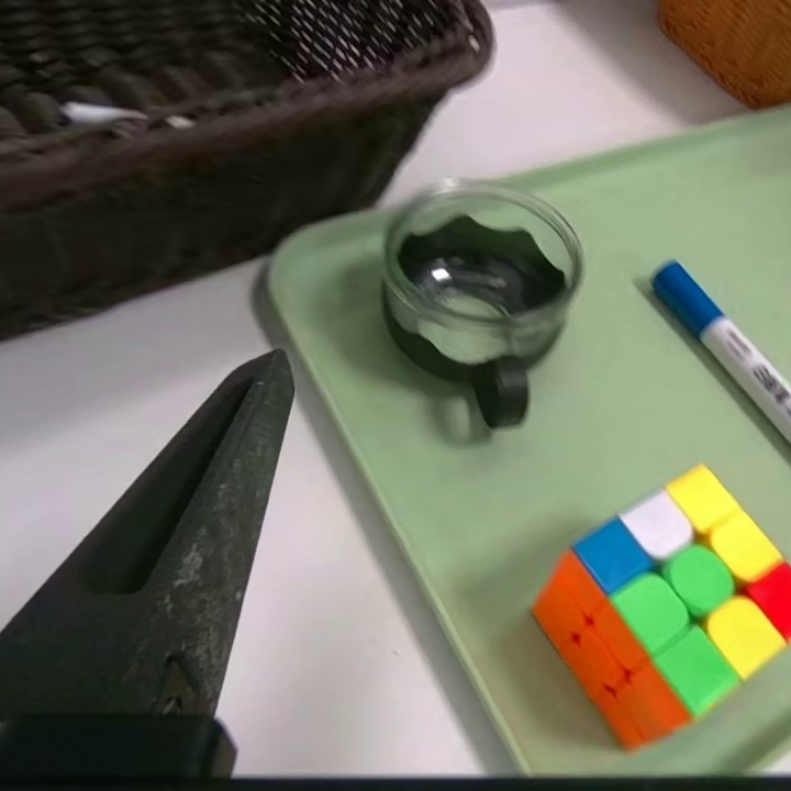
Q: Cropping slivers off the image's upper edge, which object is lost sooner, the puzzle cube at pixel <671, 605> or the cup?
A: The cup
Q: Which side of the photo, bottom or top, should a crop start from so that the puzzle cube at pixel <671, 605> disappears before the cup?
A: Bottom
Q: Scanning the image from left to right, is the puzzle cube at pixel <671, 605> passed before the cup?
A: No
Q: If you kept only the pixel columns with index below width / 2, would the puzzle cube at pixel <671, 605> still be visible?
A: No
